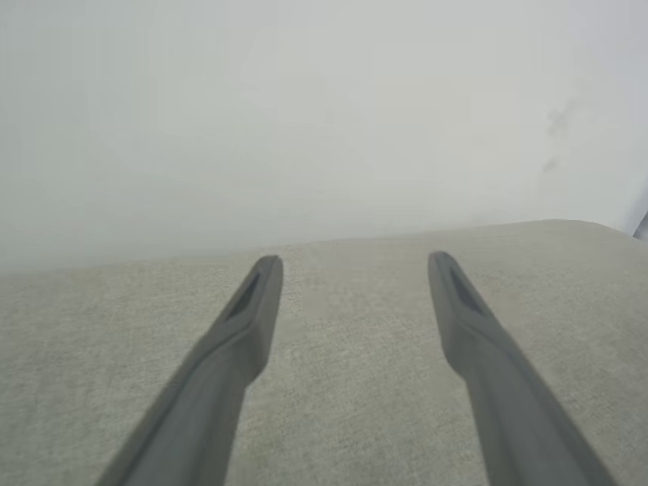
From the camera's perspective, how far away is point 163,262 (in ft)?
1.066

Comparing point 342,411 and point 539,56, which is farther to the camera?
point 539,56

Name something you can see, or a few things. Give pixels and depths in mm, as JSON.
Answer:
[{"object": "pale wall", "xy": [269, 91], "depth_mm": 437}]

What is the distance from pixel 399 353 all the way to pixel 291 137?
326mm

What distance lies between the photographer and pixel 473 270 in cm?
33.5

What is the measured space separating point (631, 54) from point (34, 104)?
0.885 m

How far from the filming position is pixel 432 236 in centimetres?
40.0

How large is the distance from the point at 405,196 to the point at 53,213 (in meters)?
0.454

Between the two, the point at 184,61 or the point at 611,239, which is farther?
the point at 611,239

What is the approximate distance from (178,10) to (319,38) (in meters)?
0.146

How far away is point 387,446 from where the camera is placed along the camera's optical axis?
183mm

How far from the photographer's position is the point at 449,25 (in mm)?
465

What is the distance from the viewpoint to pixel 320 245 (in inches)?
14.23

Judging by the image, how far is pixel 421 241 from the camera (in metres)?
0.386

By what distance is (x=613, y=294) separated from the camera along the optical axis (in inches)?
12.56

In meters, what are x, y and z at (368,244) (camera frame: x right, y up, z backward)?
(0.045, -0.001, -0.370)

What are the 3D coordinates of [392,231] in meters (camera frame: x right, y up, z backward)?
(0.115, 0.020, -0.614)

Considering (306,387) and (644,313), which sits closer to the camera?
(306,387)
